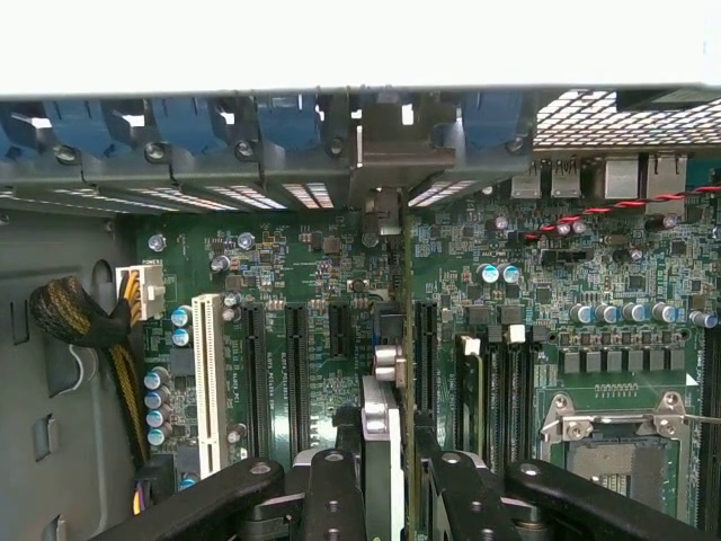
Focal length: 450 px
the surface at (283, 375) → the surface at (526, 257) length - 131 mm
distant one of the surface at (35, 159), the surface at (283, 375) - The surface at (283, 375)
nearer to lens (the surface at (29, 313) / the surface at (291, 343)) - The surface at (29, 313)
